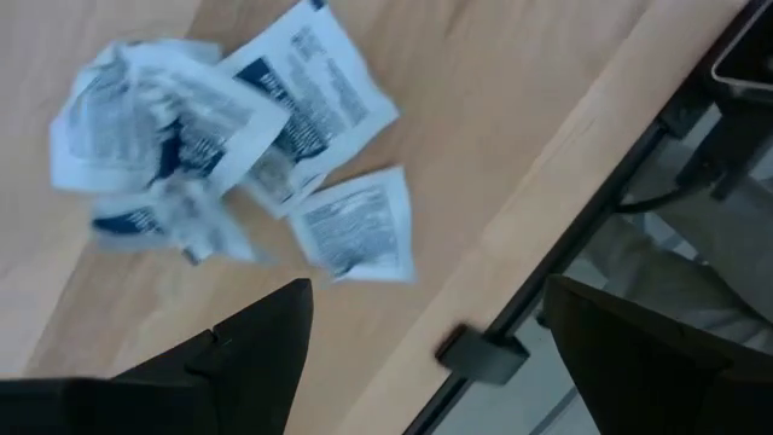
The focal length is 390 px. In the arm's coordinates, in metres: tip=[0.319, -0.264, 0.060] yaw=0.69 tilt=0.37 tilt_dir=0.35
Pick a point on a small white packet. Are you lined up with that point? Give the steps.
Small white packet: pixel (350, 222)
Spot straight below the gripper: (370, 214)
Offset right in the image ≈ -0.008 m
Offset up in the image ≈ -0.003 m
Image right, in the arm's axes = (cos(yaw), sin(yaw)) = (cos(0.69), sin(0.69)) = (0.771, 0.637)
Image up, in the arm's axes = (-sin(yaw), cos(yaw)) = (-0.637, 0.771)
Move = offset right * image right + offset up * image up = -0.008 * (0.771, 0.637) + (-0.003) * (-0.637, 0.771) = (-0.004, -0.007) m
New position = tip + move = (0.319, -0.264) + (-0.004, -0.007) = (0.315, -0.271) m
Length of the move = sqrt((-0.004)^2 + (-0.007)^2) = 0.008 m
Lined up (within 0.02 m)? 0.008 < 0.02, so yes
